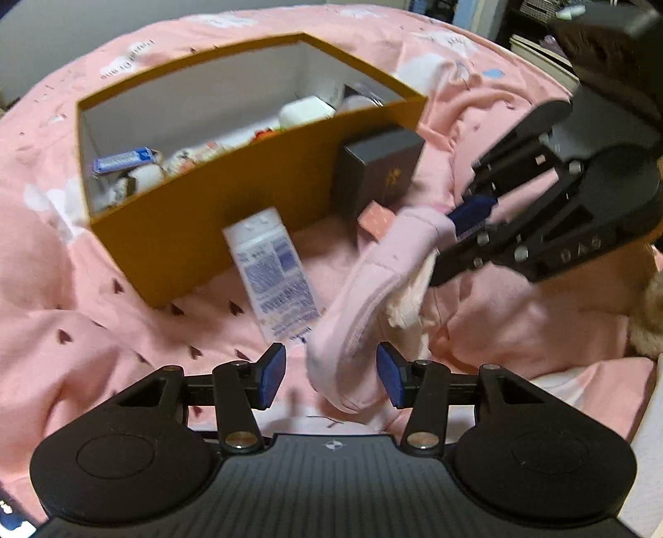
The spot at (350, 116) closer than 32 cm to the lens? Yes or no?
yes

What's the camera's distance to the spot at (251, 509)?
roughly 4 cm

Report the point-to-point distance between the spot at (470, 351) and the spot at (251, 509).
roughly 20 cm

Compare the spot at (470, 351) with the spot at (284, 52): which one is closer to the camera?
the spot at (470, 351)

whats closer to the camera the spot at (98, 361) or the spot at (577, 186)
the spot at (577, 186)

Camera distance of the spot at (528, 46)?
roughly 130 cm

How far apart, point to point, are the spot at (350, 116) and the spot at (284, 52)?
roughly 22 cm

